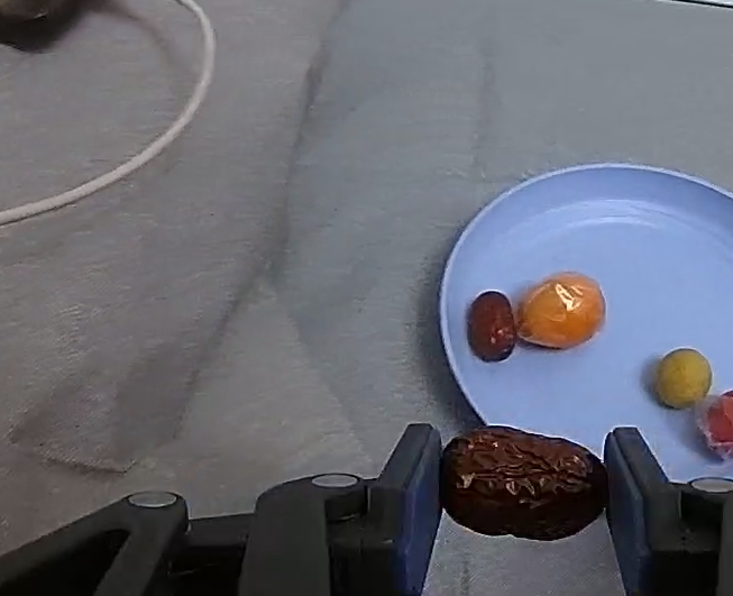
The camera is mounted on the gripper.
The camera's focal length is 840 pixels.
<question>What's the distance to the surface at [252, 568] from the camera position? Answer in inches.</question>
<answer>3.3 in from the camera.</answer>
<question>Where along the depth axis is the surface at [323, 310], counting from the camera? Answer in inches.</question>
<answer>Estimated at 15.9 in.</answer>
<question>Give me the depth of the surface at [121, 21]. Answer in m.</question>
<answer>About 0.313 m.</answer>
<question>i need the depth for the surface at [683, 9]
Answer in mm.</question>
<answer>555 mm or so.</answer>
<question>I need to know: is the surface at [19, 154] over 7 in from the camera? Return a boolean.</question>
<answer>true</answer>
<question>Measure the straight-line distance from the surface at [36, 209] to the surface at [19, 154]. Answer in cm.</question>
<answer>It comes to 5.0 cm.</answer>
